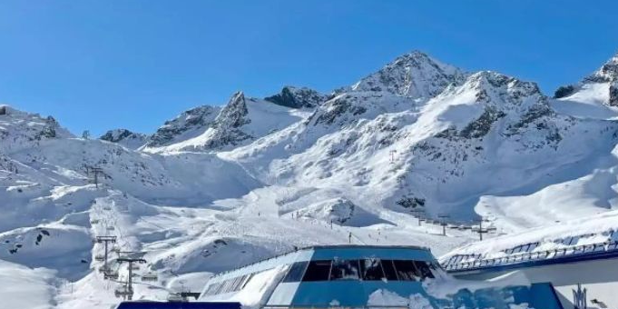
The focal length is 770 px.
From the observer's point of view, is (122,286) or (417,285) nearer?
(417,285)

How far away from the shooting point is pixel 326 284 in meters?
27.9

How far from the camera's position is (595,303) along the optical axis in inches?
1003

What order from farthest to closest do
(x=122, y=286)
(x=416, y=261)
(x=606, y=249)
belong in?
(x=122, y=286) → (x=416, y=261) → (x=606, y=249)

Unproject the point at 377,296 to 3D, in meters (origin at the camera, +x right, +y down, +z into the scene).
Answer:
(2.44, 5.03, 27.26)

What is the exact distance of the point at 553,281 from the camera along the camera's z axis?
2799 centimetres

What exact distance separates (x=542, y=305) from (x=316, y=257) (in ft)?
27.5

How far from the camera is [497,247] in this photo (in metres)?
33.0

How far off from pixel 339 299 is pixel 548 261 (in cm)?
775

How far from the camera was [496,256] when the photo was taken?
32253mm

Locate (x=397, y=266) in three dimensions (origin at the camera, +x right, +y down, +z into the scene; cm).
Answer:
(328, 418, 2869)

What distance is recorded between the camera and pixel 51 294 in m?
76.1

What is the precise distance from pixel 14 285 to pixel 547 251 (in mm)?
61581

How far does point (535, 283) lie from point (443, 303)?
3.91 m

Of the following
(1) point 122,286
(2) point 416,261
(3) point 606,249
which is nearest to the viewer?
(3) point 606,249

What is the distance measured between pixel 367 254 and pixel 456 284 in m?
3.45

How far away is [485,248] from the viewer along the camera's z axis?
112 feet

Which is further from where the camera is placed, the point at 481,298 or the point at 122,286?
the point at 122,286

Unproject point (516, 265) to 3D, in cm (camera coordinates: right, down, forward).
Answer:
(808, 432, 2978)

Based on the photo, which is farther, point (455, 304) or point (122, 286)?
point (122, 286)

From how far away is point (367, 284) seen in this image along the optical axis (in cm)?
2770

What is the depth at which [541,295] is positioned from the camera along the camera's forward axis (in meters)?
27.9

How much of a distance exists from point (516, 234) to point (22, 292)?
54671mm
